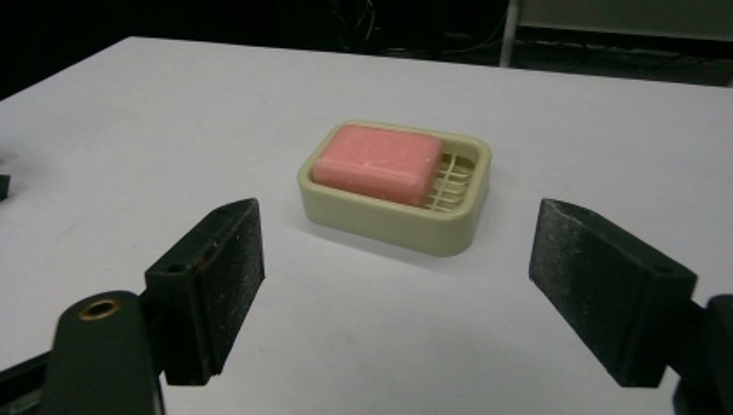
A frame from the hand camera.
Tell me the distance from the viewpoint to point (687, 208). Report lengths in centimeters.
24.3 cm
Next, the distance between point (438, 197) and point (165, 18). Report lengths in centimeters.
118.4 cm
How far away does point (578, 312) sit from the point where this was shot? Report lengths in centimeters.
8.4 cm
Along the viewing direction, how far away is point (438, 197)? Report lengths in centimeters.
25.0 cm
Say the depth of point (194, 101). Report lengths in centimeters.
42.4 cm
